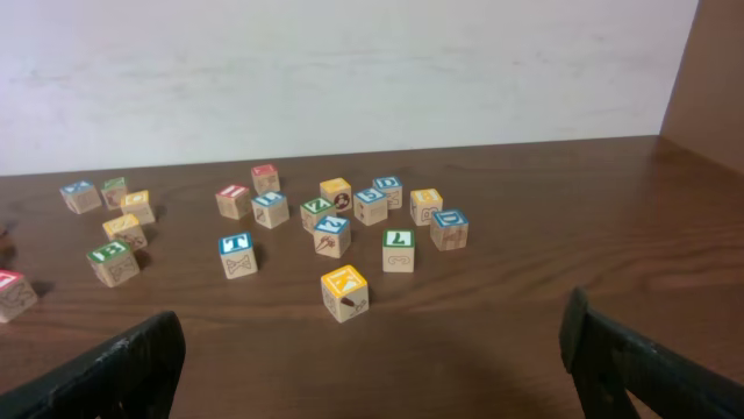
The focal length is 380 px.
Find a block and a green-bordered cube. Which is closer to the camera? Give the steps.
Block: pixel (344, 289), depth: about 30.5 cm
Green-bordered cube: pixel (316, 208), depth: about 41.5 cm
Depths: 30.5 < 41.5
Closer: block
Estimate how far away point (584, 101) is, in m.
0.622
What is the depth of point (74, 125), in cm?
56.0
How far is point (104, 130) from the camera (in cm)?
56.8
